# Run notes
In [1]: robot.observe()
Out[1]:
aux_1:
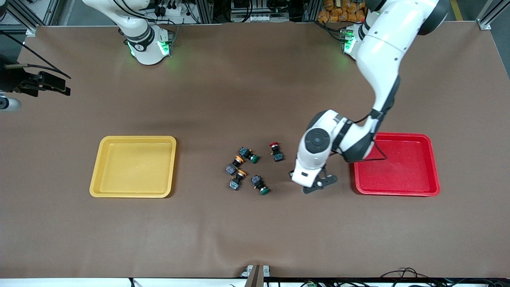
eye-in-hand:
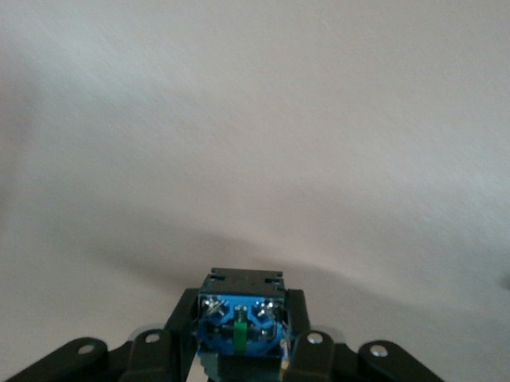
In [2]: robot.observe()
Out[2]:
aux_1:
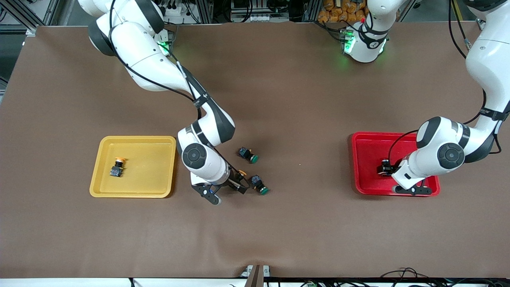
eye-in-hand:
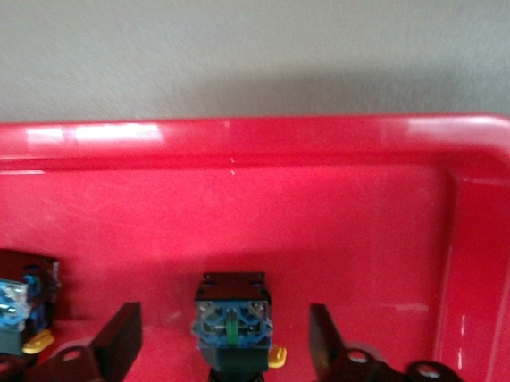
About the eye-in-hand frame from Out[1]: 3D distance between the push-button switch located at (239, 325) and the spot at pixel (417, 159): 12.9 centimeters
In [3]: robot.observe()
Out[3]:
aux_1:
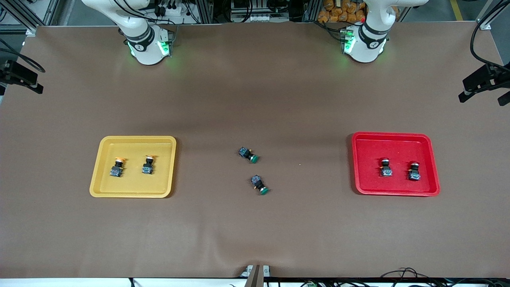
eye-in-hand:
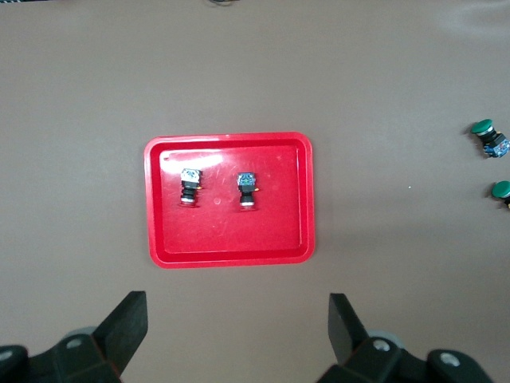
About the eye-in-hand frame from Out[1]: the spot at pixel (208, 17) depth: 19.3 centimeters
